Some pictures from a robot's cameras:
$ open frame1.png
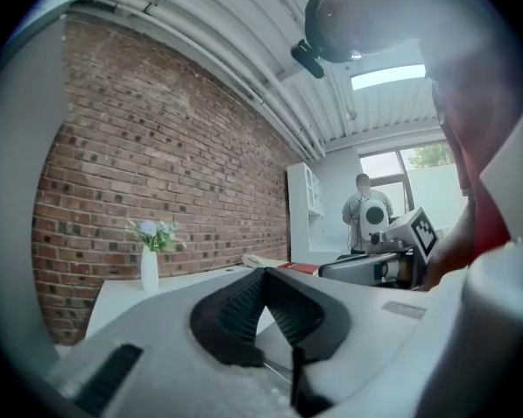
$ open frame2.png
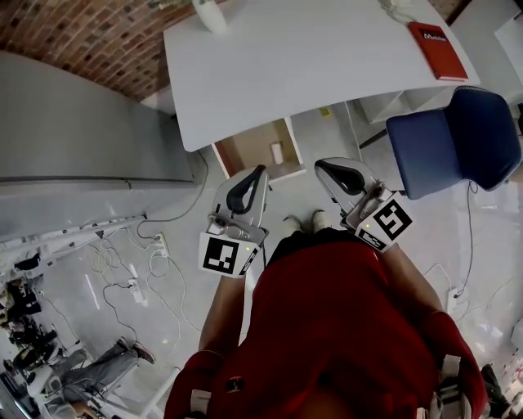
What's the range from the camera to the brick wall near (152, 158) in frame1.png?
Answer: 0.61 metres.
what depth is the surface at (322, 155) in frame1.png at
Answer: 2.50 metres.
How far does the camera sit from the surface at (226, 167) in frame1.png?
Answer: 1.06 metres.
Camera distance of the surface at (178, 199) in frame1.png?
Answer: 0.73 metres.
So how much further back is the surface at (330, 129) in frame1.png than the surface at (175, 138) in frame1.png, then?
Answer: 1.49 metres.
